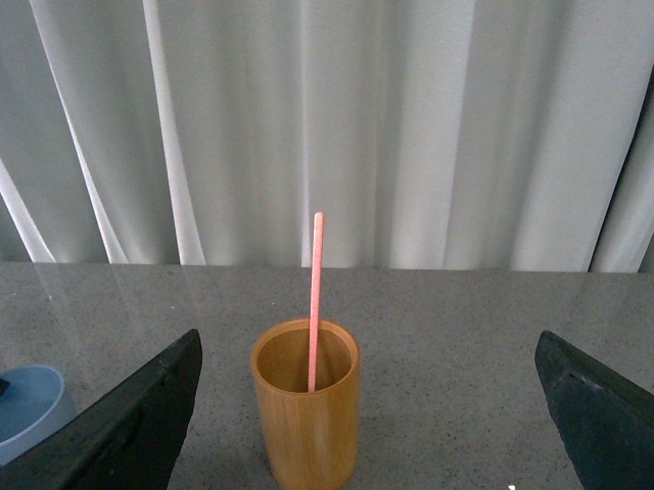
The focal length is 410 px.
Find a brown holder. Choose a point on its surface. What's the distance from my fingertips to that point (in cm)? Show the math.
Where the fingertips would meet: pixel (359, 341), depth ≈ 10.0 cm
Brown holder: pixel (310, 428), depth ≈ 29.4 cm
Forward = object depth - fingertip depth = 29.4 - 10.0 = 19.4 cm
Right of the fingertips ≈ -2.0 cm
Down from the fingertips ≈ 10.7 cm
Distance = sqrt(forward^2 + right^2 + down^2) = sqrt(19.4^2 + (-2.0)^2 + 10.7^2) = 22.2 cm
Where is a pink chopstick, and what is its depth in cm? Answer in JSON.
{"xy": [319, 222], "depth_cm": 33.0}
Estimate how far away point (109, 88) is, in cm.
53.7
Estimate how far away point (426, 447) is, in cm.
38.1
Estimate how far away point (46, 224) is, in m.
0.654
